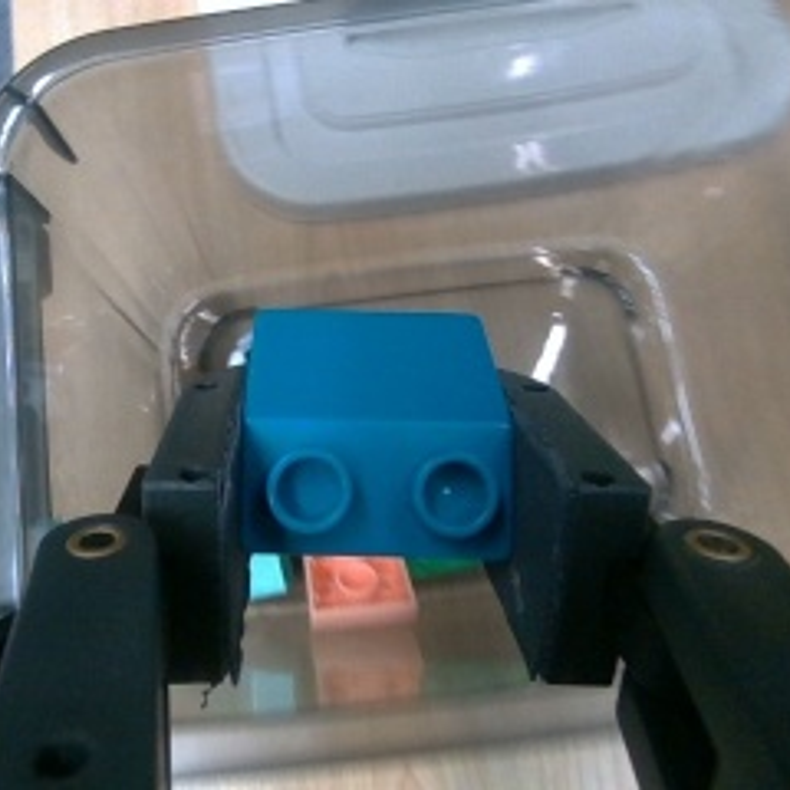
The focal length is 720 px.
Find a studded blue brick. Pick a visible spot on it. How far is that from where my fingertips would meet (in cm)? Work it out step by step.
Where the fingertips would meet: pixel (348, 435), depth ≈ 11.2 cm
Studded blue brick: pixel (376, 419), depth ≈ 8.9 cm
Ahead = object depth − fingertip depth = 8.9 − 11.2 = -2.3 cm
Right of the fingertips ≈ 0.2 cm
Down from the fingertips ≈ -0.3 cm
Distance = √(ahead² + right² + down²) = √((-2.3)² + 0.2² + (-0.3)²) = 2.3 cm
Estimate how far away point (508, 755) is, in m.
0.14
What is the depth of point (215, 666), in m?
0.08
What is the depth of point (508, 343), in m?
0.28
